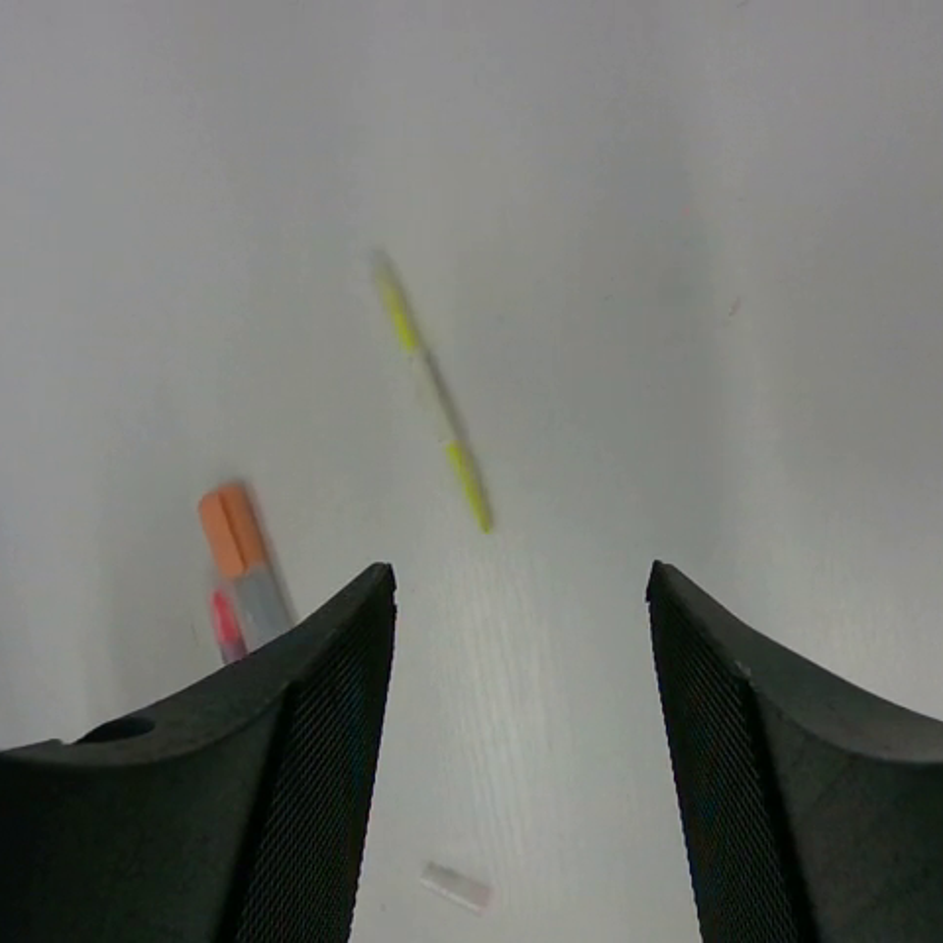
Relative to the TCP, is the yellow pen @ x=389, y=289 off to the right?
a: No b: Yes
a
Let me know the depth of the yellow pen @ x=389, y=289.
a: 55.8cm b: 84.4cm c: 36.8cm
c
